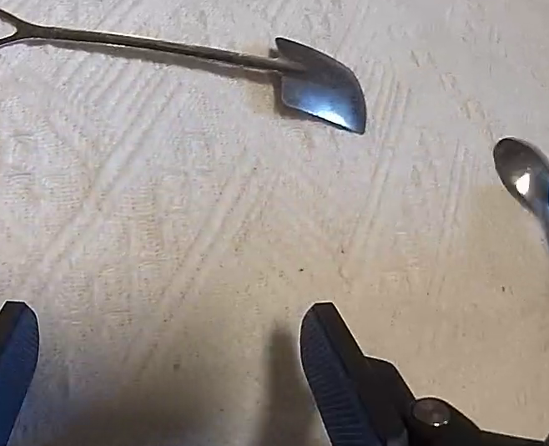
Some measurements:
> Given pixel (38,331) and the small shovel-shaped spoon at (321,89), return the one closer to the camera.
Pixel (38,331) is closest.
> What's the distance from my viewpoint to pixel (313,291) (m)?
Approximately 0.155 m.
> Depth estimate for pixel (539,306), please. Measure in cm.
Close to 19.9 cm.
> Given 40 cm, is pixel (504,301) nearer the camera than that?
yes
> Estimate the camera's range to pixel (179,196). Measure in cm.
Somewhere near 14.8 cm.
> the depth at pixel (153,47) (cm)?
I'd estimate 16.2 cm.
